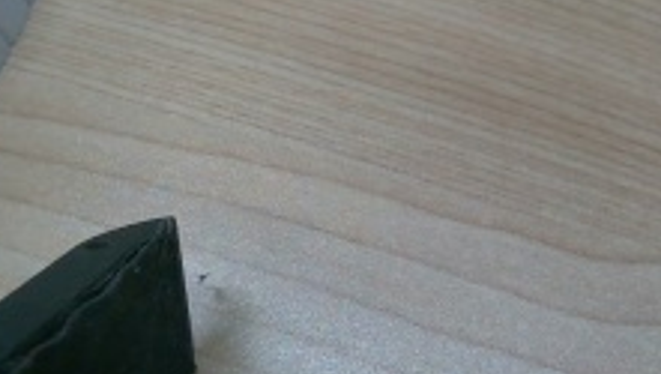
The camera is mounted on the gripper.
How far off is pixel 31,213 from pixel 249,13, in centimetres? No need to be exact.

I get 5 cm.

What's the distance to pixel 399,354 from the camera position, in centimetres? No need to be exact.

Looks like 9 cm.

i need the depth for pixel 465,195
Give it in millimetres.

Somewhere near 104 mm.

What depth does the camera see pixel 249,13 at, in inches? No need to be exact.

That's 5 in.

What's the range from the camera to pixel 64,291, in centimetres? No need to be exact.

It's about 7 cm away.

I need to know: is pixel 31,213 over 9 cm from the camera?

Yes

